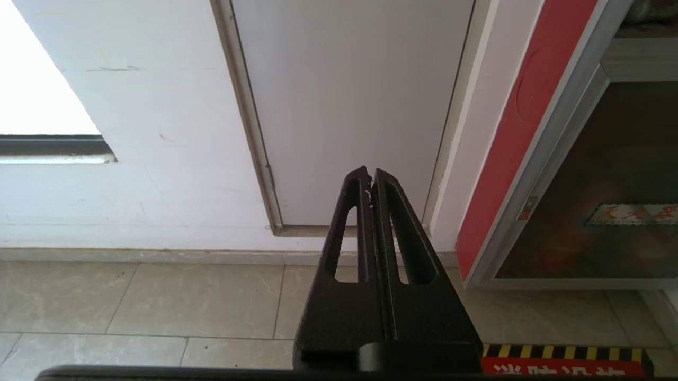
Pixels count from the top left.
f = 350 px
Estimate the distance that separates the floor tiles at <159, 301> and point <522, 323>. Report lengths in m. 1.261m
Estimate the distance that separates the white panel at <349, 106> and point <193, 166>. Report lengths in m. 0.477m
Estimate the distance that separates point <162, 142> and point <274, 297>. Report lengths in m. 0.633m
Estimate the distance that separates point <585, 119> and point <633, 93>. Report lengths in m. 0.079m
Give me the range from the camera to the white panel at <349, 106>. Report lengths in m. 0.861m
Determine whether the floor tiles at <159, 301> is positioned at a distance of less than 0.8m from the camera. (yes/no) No
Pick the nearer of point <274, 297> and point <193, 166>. Point <193, 166>
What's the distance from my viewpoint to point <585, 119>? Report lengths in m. 0.629m
